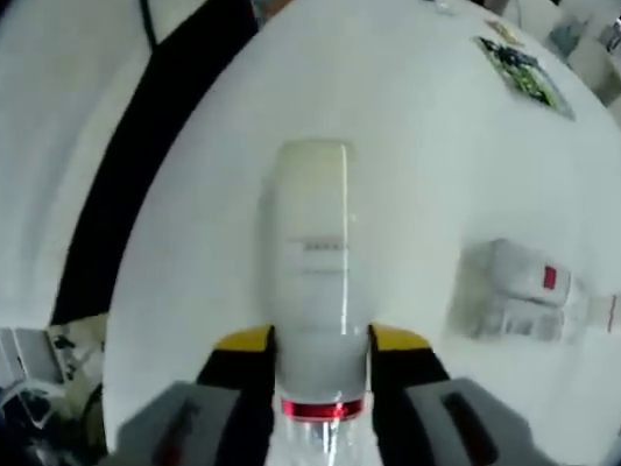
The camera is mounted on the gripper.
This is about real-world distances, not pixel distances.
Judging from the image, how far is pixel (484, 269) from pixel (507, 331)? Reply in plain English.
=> Pixel (484, 269) and pixel (507, 331) sit about 0.040 m from each other.
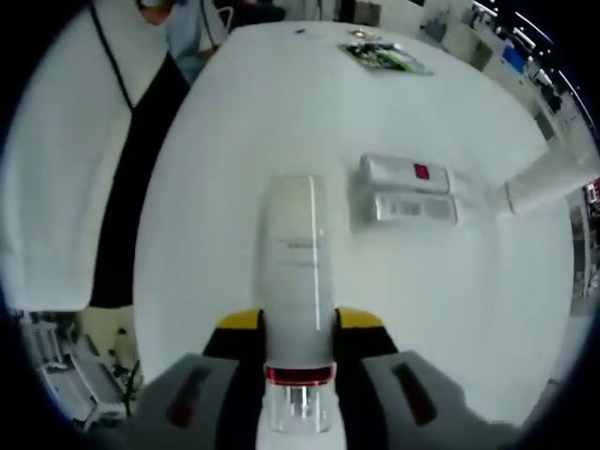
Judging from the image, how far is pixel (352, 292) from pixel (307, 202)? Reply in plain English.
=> Pixel (352, 292) and pixel (307, 202) sit about 0.083 m from each other.
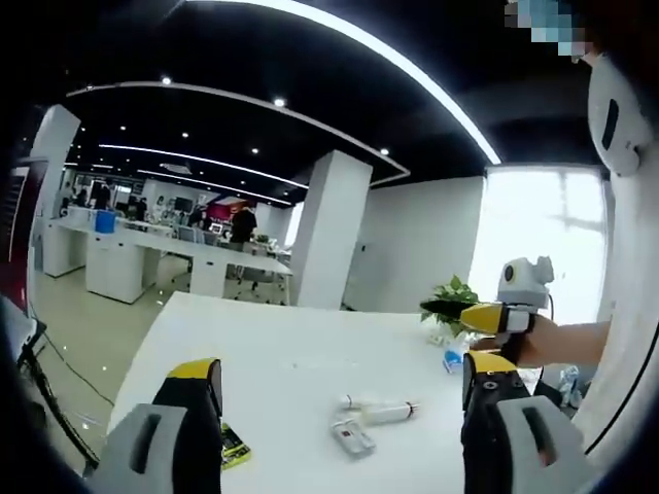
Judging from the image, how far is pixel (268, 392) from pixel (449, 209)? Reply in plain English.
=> Pixel (268, 392) and pixel (449, 209) sit about 2.989 m from each other.
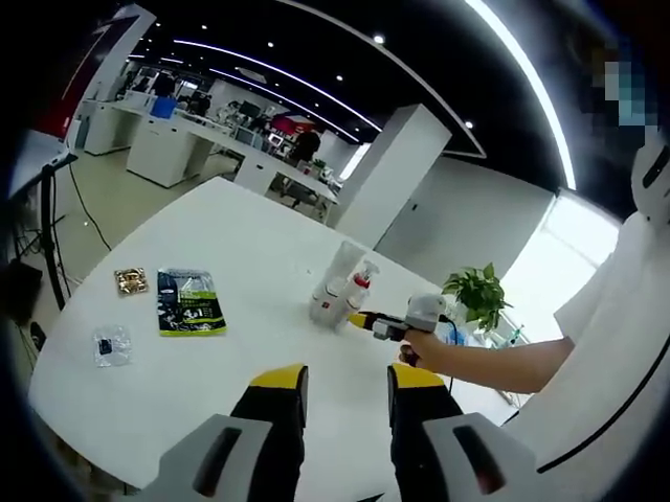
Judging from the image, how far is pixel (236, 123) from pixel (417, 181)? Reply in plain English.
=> Pixel (236, 123) and pixel (417, 181) sit about 4.629 m from each other.
